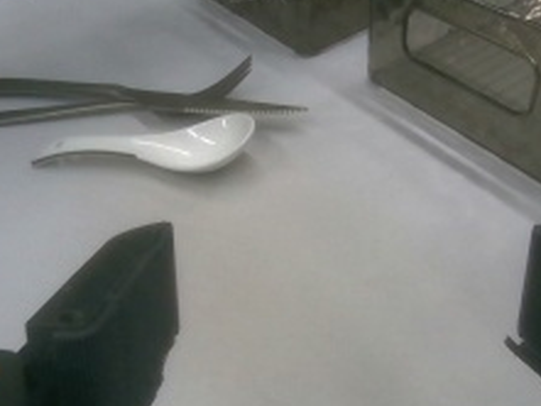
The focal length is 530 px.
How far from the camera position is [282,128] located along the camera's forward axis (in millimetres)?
313

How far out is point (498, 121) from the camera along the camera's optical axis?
0.853ft

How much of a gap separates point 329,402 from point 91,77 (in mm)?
280

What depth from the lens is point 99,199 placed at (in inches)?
11.31

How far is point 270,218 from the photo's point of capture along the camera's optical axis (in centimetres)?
26.3

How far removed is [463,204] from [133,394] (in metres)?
0.213

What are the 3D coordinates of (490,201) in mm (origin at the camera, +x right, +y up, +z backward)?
(108, 1, -254)

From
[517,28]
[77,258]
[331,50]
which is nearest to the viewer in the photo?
[517,28]

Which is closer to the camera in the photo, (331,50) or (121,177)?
(121,177)

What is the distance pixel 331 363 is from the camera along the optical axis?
20.5 cm

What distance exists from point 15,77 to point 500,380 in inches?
14.16

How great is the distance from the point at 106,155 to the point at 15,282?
9.1 cm

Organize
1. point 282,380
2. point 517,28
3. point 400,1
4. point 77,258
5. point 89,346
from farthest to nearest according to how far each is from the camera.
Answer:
point 400,1, point 77,258, point 517,28, point 282,380, point 89,346

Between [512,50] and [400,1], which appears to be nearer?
[512,50]

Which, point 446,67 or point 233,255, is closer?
point 233,255

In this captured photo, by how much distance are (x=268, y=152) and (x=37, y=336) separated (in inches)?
9.39

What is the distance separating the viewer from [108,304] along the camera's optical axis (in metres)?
0.071

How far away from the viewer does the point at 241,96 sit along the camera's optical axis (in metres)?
0.340

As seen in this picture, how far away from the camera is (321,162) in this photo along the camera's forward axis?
28.8cm

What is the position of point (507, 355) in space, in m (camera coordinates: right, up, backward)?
(0.092, -0.059, -0.198)

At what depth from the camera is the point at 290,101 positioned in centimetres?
33.1

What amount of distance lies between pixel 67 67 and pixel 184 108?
0.393ft

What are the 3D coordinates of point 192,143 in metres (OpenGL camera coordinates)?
(-0.042, 0.033, -0.295)
